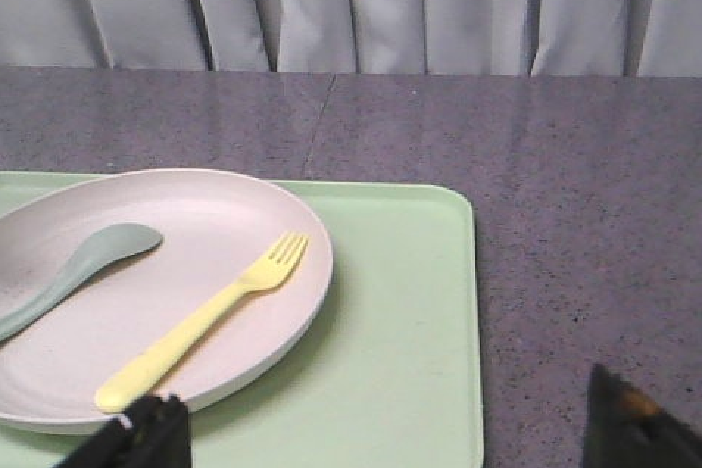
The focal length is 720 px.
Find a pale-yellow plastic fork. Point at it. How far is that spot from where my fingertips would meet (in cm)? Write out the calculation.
Where the fingertips would meet: at (386, 442), depth ≈ 11.7 cm
Pale-yellow plastic fork: at (273, 268), depth ≈ 44.4 cm
Forward = object depth − fingertip depth = 44.4 − 11.7 = 32.7 cm
Right of the fingertips ≈ -6.1 cm
Down from the fingertips ≈ -1.7 cm
Distance = √(forward² + right² + down²) = √(32.7² + (-6.1)² + (-1.7)²) = 33.3 cm
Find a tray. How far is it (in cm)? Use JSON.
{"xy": [364, 426], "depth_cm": 35.4}
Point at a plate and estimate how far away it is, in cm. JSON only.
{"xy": [217, 217], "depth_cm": 49.4}
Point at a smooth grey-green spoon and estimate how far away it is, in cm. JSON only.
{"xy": [118, 242], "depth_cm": 45.7}
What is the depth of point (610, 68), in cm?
72.8
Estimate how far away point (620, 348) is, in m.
0.399
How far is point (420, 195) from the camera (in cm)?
51.9
